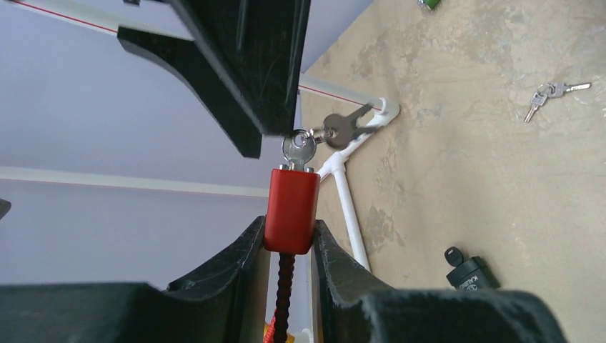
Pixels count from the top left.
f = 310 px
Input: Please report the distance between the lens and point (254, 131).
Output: Around 21.2 cm.
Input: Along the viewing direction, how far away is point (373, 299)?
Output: 3.3 cm.
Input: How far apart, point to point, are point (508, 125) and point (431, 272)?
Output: roughly 25.7 cm
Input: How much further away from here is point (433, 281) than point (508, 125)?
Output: Depth difference is 7.0 cm.
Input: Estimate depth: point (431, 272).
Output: Depth: 50.8 cm.
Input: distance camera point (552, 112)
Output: The depth is 39.0 cm.
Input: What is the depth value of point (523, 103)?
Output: Estimated at 42.0 cm.
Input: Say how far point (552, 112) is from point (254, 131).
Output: My estimate is 39.7 cm.
